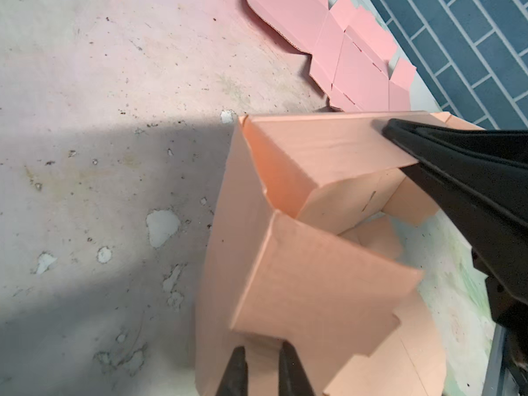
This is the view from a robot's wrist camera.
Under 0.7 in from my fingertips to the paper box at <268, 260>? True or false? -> False
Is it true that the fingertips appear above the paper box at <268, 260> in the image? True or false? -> False
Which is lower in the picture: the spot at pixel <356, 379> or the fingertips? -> The spot at pixel <356, 379>
